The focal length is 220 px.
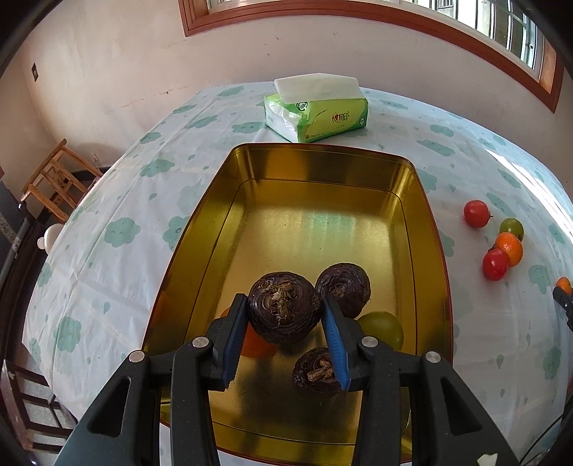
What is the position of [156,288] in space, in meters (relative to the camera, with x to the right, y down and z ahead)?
(-0.117, 0.041, 0.173)

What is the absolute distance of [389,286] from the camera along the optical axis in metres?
0.162

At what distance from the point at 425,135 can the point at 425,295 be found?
0.315m

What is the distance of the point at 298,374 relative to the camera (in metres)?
0.115

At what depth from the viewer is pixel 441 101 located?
0.505 m

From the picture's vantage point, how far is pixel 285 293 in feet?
0.334

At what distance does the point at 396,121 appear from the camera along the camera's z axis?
324mm

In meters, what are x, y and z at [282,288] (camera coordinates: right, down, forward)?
(-0.001, 0.021, 0.104)

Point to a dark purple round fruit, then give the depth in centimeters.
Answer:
(284, 307), 9.8 centimeters

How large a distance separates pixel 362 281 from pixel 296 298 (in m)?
0.055

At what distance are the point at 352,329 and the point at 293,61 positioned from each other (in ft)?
2.714

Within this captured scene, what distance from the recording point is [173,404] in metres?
0.044

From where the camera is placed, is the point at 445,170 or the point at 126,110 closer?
the point at 445,170

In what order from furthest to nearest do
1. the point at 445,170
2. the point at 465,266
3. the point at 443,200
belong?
1. the point at 445,170
2. the point at 443,200
3. the point at 465,266

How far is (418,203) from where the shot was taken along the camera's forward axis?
0.525 ft

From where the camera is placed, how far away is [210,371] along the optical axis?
0.213 ft

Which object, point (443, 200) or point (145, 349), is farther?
point (443, 200)

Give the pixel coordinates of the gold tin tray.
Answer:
(322, 169)

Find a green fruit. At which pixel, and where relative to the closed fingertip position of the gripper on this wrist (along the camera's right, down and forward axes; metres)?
(382, 328), offset (0.058, 0.015, -0.016)

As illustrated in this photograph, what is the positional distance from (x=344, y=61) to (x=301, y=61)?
147 mm

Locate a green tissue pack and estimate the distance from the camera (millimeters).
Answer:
(317, 109), 244 millimeters

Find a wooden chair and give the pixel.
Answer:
(54, 183)
